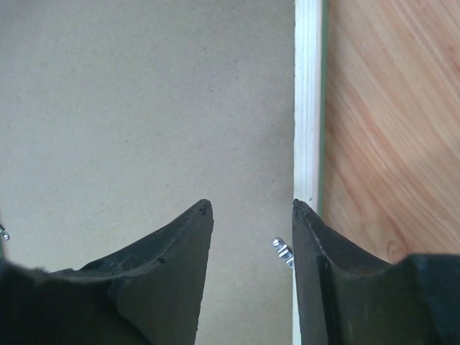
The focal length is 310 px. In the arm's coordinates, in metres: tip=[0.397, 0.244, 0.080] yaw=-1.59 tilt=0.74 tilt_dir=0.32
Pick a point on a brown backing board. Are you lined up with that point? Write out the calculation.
Brown backing board: at (446, 103)
Spot straight below the gripper: (276, 183)
Gap right in the picture ≈ 0.094 m
Gap up in the picture ≈ 0.050 m
Picture right, in the arm's axes = (cos(yaw), sin(yaw)) = (cos(-1.59), sin(-1.59)) = (-0.019, -1.000)
Picture up, in the arm's axes = (-sin(yaw), cos(yaw)) = (1.000, -0.019)
Move = gap right × picture right + gap up × picture up = 0.094 × (-0.019, -1.000) + 0.050 × (1.000, -0.019) = (0.048, -0.095) m
Goal = tip + move = (0.397, 0.244) + (0.048, -0.095) = (0.445, 0.149) m
Length of the move = √(0.048² + (-0.095)²) = 0.106 m
Lined up (within 0.02 m)? 0.106 ≥ 0.02, so no
